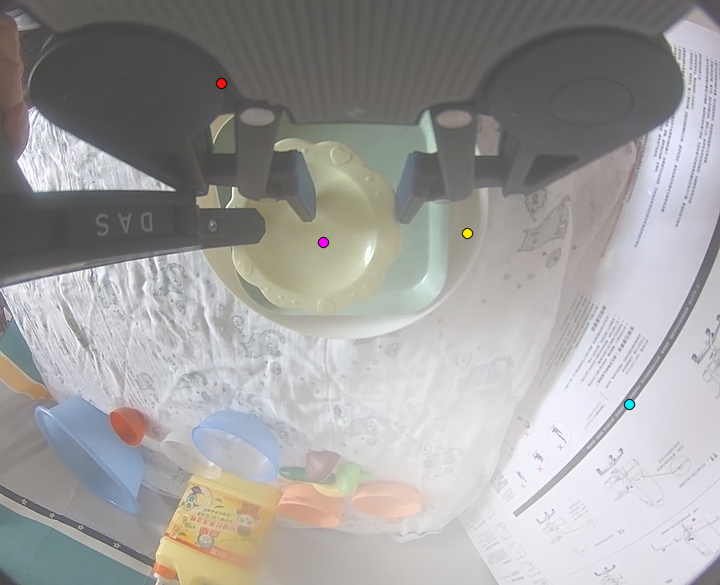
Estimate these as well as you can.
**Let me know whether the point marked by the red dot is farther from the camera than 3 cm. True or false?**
true

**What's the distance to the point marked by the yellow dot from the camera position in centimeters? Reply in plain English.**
Roughly 19.1 cm.

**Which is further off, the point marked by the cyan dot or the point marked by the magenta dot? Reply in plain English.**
The point marked by the cyan dot, I'd say.

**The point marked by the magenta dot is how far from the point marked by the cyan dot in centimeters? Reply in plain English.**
~28.3 cm

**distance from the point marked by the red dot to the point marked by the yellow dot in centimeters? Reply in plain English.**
About 17.0 cm apart.

